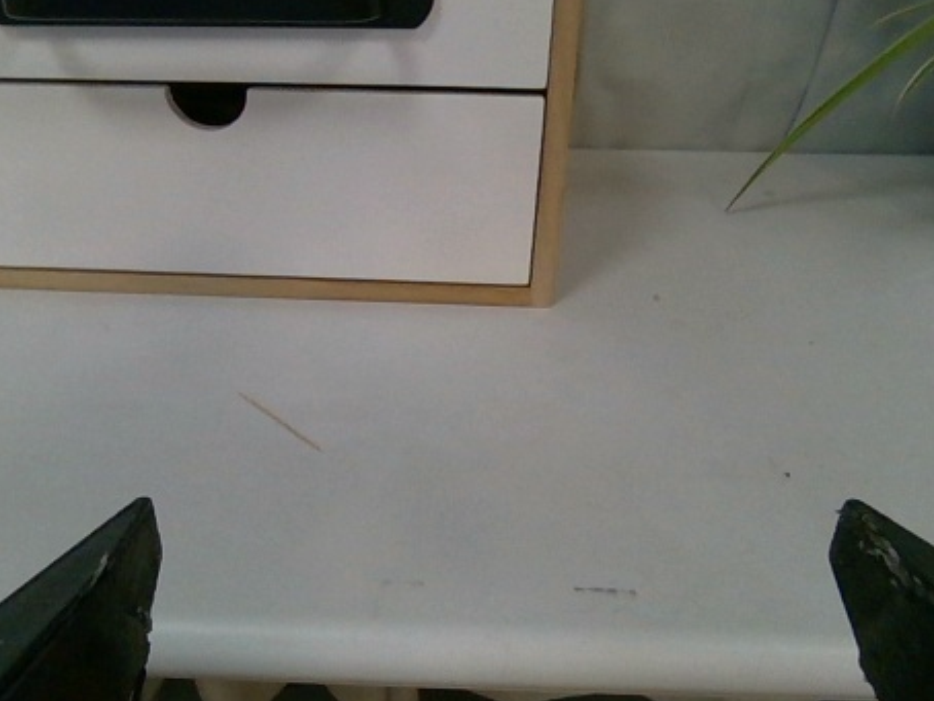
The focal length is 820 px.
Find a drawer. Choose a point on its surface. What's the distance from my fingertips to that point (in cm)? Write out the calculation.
Where the fingertips would meet: pixel (476, 518), depth ≈ 10.0 cm
Drawer: pixel (326, 181), depth ≈ 40.5 cm
Forward = object depth − fingertip depth = 40.5 − 10.0 = 30.5 cm
Right of the fingertips ≈ -5.0 cm
Down from the fingertips ≈ -9.8 cm
Total distance = √(forward² + right² + down²) = √(30.5² + (-5.0)² + (-9.8)²) = 32.4 cm
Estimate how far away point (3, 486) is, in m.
0.33
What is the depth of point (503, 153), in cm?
39.1
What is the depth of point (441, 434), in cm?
35.0
